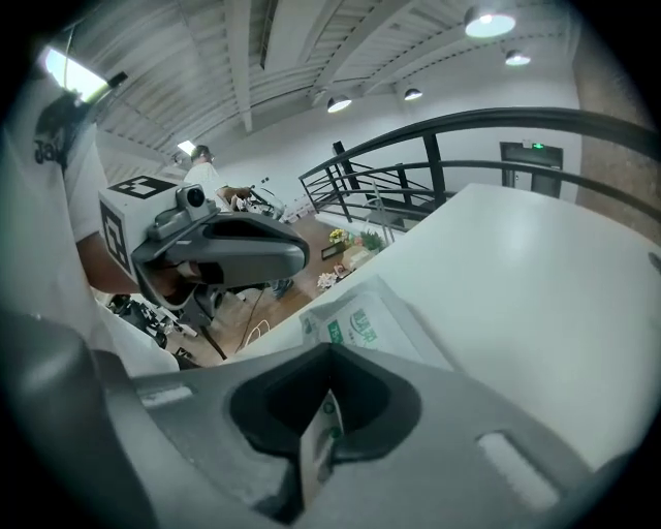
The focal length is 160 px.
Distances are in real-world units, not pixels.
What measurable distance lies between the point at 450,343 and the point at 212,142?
502.0 cm

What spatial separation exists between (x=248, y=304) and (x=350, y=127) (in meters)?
5.187

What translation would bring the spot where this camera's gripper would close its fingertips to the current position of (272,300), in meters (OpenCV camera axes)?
(-0.734, 0.369, 1.736)

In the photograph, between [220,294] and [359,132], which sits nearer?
[220,294]

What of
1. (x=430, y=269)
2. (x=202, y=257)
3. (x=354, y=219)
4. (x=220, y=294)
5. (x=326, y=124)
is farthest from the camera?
(x=326, y=124)

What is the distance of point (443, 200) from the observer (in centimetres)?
75.5

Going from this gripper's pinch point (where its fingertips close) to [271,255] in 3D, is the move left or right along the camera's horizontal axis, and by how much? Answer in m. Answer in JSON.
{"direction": "left", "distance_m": 0.037}

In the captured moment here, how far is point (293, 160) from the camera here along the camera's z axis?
3.687 m

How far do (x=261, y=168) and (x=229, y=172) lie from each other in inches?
32.76

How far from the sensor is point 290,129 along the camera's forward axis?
327.0 cm

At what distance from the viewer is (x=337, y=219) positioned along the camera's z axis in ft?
8.293

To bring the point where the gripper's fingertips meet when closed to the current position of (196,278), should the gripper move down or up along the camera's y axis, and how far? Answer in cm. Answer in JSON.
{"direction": "up", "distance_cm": 4.2}

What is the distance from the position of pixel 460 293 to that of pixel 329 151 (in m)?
4.965

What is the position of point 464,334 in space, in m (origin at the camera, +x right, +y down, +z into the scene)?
(0.130, 0.067, 0.120)

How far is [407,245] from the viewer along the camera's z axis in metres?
0.256

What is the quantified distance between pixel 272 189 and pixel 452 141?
218.21 inches

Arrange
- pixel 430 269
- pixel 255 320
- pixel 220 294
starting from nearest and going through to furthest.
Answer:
pixel 220 294 < pixel 430 269 < pixel 255 320

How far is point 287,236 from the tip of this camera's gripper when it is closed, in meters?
0.086

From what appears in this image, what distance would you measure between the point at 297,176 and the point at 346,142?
1784mm

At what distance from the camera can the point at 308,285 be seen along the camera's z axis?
1.737 meters

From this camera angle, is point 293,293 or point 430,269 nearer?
point 430,269

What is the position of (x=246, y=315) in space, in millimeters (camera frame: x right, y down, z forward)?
(-1112, 644, 1835)

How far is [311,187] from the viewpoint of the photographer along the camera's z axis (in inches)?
156.16

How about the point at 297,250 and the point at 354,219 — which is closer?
the point at 297,250

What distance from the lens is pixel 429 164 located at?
2.275 feet

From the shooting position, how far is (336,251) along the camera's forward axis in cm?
197.4

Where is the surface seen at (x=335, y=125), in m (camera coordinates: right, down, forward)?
(0.083, -3.966, 3.552)
